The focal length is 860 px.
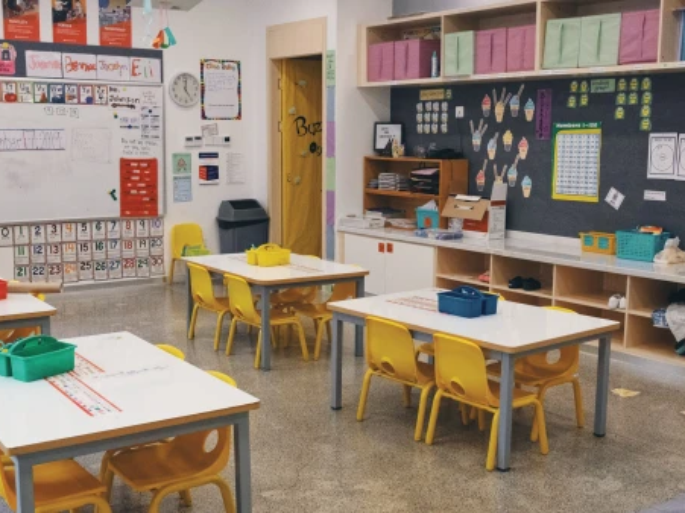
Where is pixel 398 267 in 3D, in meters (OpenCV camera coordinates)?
(0.50, 0.10, 7.69)

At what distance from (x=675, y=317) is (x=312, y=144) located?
4828mm

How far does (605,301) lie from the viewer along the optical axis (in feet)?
20.9

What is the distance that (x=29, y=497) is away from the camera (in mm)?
2658

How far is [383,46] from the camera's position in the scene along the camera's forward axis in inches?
316

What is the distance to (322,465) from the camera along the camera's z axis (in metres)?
4.19

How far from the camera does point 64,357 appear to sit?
11.1 feet

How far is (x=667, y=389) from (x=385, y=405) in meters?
1.86

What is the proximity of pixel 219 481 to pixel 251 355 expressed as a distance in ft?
9.76

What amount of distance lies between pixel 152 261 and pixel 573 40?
4946mm

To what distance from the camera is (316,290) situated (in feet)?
21.8

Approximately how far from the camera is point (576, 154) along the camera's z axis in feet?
22.6

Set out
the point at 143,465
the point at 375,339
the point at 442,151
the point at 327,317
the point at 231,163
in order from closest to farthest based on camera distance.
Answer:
1. the point at 143,465
2. the point at 375,339
3. the point at 327,317
4. the point at 442,151
5. the point at 231,163

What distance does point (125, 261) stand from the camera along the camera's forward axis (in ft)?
29.4

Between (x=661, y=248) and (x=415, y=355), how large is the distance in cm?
269

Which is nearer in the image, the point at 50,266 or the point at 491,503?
the point at 491,503

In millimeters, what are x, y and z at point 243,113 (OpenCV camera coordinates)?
(-1092, -1588, 9519)

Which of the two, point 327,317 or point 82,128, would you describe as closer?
point 327,317

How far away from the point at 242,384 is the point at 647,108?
3.56 m

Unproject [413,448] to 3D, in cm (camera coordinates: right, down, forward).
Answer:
(37, 99, 441)

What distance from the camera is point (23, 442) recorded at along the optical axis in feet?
8.62

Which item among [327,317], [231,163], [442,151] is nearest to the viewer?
[327,317]

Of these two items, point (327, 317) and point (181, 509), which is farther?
point (327, 317)
